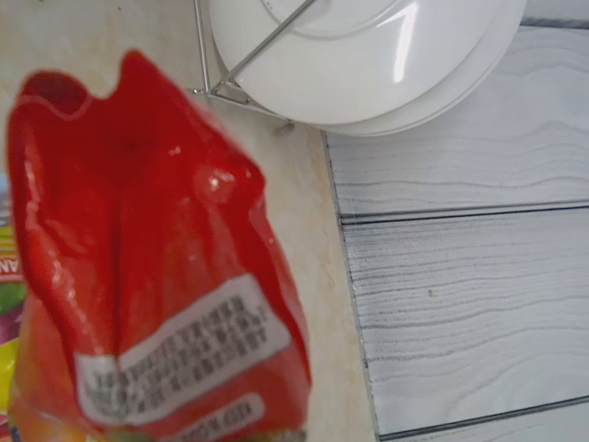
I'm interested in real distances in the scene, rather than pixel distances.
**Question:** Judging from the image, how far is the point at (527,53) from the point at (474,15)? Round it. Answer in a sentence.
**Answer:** The 3D distance between the point at (527,53) and the point at (474,15) comes to 14cm.

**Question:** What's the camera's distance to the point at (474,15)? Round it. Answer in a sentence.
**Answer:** The distance between the lens and the point at (474,15) is 26cm.

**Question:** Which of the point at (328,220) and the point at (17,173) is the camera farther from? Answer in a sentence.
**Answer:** Out of the point at (328,220) and the point at (17,173), the one further from the camera is the point at (328,220).

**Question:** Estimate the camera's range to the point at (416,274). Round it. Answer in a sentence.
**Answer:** The distance between the camera and the point at (416,274) comes out to 41cm.

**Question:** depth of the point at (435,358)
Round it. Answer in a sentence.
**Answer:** In this image, the depth of the point at (435,358) is roughly 40cm.

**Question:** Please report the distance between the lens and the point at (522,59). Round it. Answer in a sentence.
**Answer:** The camera sees the point at (522,59) at a depth of 37cm.

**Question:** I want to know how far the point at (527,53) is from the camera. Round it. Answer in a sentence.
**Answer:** Relative to the camera, the point at (527,53) sits at a depth of 37cm.

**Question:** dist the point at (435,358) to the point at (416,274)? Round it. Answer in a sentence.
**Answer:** The distance separating the point at (435,358) and the point at (416,274) is roughly 8cm.

